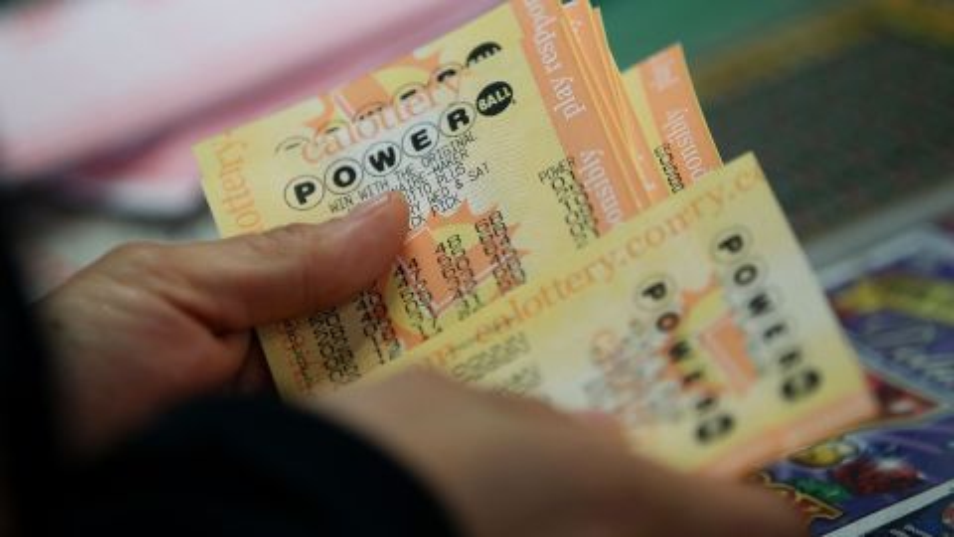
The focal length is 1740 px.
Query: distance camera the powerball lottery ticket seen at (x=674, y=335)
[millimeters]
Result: roughly 458 mm
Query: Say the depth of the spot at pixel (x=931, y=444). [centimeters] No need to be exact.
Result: roughly 55 cm
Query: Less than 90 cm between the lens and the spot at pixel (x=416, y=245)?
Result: yes
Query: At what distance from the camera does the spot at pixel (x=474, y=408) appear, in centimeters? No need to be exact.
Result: roughly 38 cm
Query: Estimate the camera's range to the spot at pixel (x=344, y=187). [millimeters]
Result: roughly 525 mm
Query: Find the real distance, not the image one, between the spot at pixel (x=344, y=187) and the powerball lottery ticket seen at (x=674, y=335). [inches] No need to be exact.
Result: roughly 5 in
